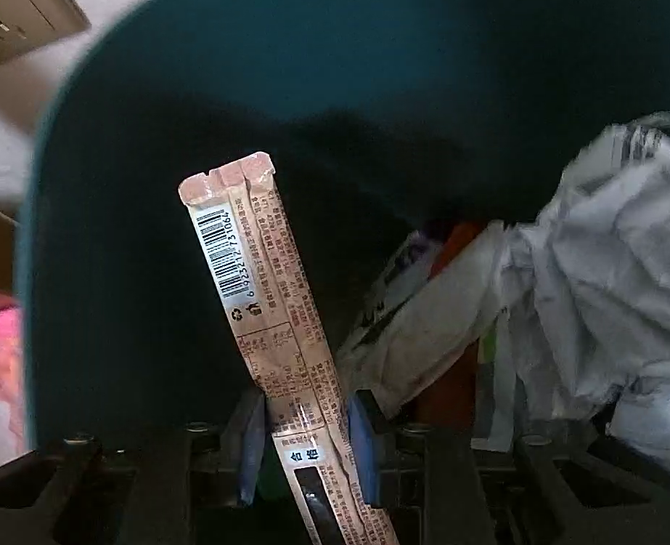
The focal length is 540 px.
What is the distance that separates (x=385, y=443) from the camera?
0.101m

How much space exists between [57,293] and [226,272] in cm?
4.7

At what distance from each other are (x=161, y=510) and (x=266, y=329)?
0.060m

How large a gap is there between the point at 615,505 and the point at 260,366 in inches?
3.30

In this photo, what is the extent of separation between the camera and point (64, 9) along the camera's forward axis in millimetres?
269

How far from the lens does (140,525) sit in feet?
0.214

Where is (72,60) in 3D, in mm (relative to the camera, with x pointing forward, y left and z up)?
(315, 175, 143)

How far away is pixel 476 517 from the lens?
70 millimetres

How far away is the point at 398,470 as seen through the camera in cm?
9.4

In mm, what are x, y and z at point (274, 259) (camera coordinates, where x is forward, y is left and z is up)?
(122, 14, 3)

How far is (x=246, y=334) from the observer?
0.125 metres

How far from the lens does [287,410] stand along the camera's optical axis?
130 millimetres

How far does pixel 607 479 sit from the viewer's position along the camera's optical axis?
0.258 ft

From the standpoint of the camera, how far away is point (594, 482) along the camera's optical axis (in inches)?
3.15

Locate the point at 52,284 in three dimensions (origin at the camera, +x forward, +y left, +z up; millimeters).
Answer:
(124, 71, -3)
